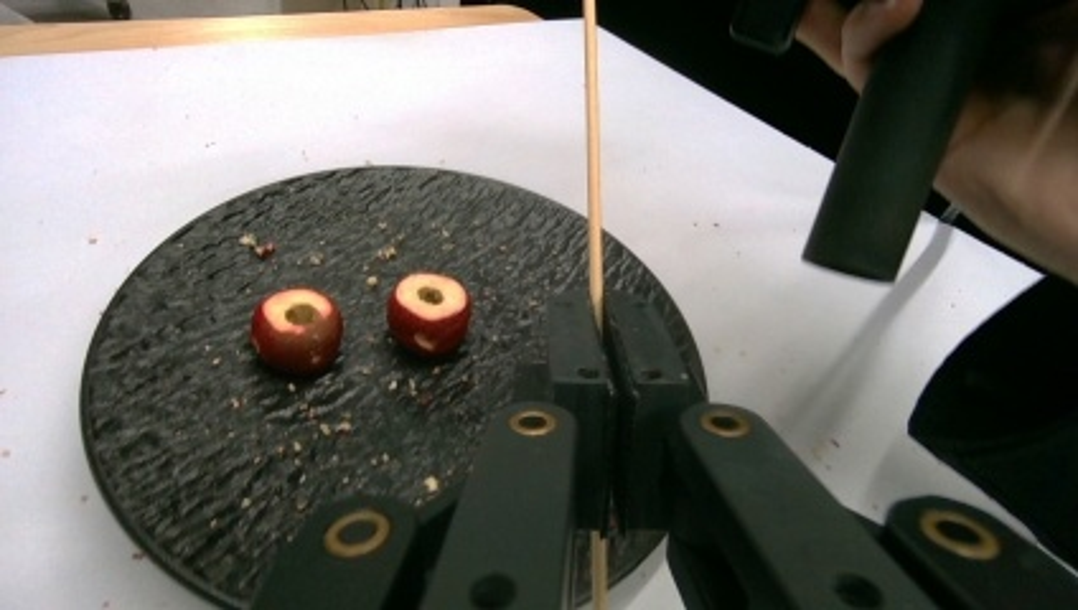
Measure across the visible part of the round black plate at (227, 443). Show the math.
Physical span ≈ 20.7 cm
Edge pixels: (96, 481), (572, 212)
Apparent span = sqrt((572 - 96)^2 + (481 - 212)^2) = 547 px
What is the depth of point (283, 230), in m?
0.23
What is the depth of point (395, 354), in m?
0.21
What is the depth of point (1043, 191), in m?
0.14
